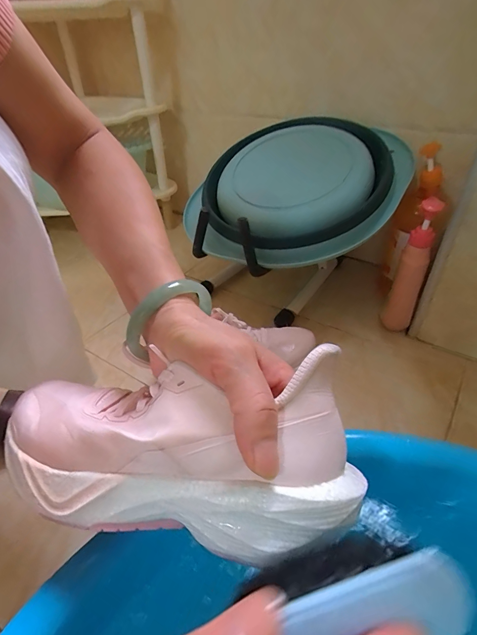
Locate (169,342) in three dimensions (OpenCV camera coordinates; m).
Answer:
(-0.039, 0.014, 0.195)

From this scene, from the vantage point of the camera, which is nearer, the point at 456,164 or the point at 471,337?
the point at 471,337

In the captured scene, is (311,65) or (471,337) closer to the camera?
(471,337)

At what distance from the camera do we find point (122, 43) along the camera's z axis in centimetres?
89.4

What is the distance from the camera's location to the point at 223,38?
2.707 ft

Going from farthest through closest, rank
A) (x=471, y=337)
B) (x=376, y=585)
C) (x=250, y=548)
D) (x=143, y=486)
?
(x=471, y=337) → (x=143, y=486) → (x=250, y=548) → (x=376, y=585)

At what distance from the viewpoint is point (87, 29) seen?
0.911 metres

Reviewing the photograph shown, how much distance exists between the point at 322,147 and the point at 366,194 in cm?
15.5

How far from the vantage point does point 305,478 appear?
0.555ft

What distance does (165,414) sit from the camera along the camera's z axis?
0.186m

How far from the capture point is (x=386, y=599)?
0.379 ft

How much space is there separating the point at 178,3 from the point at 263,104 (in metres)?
0.322

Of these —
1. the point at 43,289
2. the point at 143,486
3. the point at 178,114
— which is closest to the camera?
the point at 143,486

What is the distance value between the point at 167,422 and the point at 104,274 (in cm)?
52.8

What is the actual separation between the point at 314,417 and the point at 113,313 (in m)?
0.563

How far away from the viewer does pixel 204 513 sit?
6.80 inches

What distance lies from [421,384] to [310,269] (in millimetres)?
340

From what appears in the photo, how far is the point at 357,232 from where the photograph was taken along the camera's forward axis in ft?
1.805

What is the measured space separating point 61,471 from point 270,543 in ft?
0.414

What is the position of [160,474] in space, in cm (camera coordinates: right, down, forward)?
(-4.3, 8.6, 18.4)

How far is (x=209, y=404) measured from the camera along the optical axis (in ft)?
0.589

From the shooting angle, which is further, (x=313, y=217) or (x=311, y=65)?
(x=311, y=65)

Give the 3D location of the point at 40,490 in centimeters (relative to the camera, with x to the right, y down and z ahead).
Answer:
(-11.7, 10.3, 19.9)
